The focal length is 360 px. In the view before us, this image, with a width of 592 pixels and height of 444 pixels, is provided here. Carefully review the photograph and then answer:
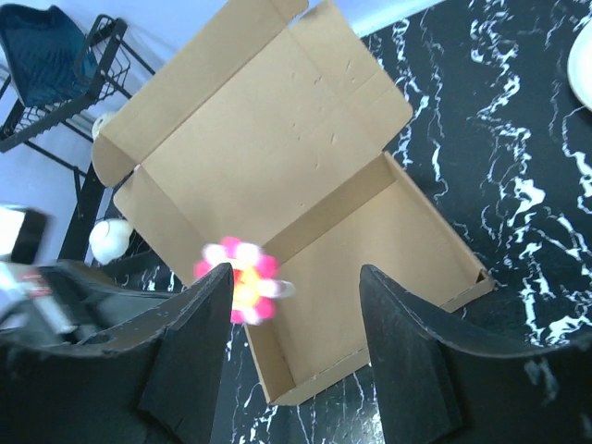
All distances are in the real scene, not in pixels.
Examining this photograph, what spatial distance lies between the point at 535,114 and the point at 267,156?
12.40 inches

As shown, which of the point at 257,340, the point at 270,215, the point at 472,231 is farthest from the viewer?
the point at 270,215

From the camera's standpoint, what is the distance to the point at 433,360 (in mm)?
68

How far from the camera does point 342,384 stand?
0.412m

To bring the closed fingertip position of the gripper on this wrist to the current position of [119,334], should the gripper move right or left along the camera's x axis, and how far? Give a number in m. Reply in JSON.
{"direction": "left", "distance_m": 0.038}

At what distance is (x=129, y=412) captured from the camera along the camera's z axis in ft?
0.198

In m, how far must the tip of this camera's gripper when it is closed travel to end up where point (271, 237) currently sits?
0.323

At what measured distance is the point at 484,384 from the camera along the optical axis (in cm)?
5.0

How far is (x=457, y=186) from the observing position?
0.428 meters

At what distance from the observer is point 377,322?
115 millimetres

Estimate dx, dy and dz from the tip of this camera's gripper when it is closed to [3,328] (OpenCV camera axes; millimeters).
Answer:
(-197, 49, 90)

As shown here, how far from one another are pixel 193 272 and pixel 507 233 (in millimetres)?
374

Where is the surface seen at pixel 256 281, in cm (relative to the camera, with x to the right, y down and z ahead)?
(-3.1, 4.0, 26.2)

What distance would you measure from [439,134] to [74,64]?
60.2cm

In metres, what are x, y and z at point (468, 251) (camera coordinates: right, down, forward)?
(0.154, 0.023, 0.330)

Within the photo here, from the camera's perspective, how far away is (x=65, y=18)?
626 millimetres

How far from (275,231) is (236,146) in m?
0.117

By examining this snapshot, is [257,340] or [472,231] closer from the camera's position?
[472,231]

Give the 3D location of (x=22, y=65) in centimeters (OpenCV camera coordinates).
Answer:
(-41.8, -24.3, 54.1)

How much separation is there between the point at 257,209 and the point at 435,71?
318mm

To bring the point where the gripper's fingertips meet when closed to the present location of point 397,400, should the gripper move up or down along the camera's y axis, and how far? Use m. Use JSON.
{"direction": "down", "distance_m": 0.026}

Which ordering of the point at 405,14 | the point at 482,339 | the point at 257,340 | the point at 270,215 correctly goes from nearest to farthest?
the point at 482,339 < the point at 257,340 < the point at 270,215 < the point at 405,14

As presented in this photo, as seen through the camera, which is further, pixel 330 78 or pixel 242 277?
pixel 330 78

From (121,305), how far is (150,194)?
235 millimetres

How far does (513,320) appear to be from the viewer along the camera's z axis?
13.69 inches

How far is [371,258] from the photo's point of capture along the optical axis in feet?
1.473
